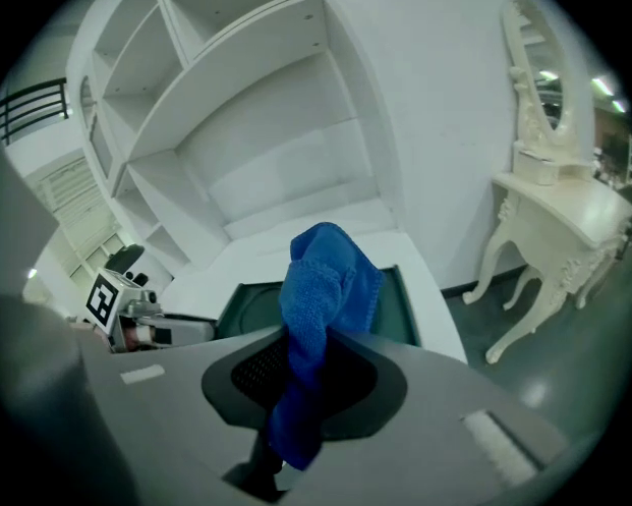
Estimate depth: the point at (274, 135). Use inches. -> Somewhere near 17.2in.
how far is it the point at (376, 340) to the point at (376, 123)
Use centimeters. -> Best guess: 34.7cm.
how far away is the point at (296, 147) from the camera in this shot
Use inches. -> It's roughly 17.9in from the lens.
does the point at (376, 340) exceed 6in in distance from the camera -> No
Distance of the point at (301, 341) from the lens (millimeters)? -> I'd say 82mm.
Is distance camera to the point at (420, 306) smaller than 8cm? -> No
